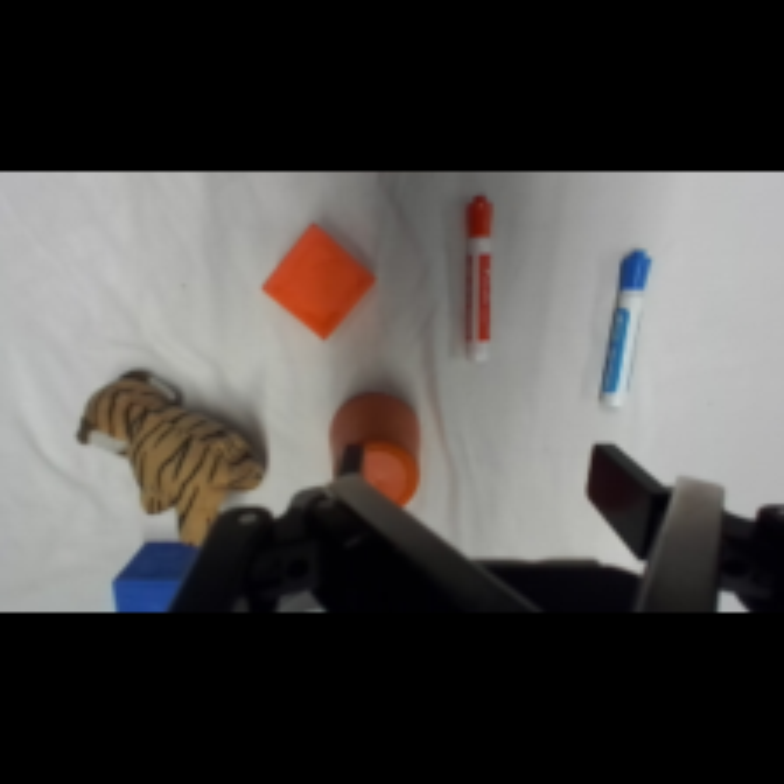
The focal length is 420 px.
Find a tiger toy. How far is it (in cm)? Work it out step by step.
Pixel: (169, 453)
Endpoints: (110, 384), (223, 498)
Span in pixels = √((223 - 110)² + (498 - 384)²) = 161 px
Real span ≈ 11.5 cm
Depth = focal length · real span / span in pixels = 420 · 11.5 / 161 = 30.0 cm
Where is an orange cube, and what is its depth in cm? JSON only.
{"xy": [320, 281], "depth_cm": 28.3}
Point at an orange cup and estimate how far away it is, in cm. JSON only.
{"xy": [376, 446], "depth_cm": 27.8}
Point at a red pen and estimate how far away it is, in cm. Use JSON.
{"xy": [477, 274], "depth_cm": 32.4}
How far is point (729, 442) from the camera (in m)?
0.384
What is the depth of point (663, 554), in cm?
8.3
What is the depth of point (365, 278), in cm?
28.2
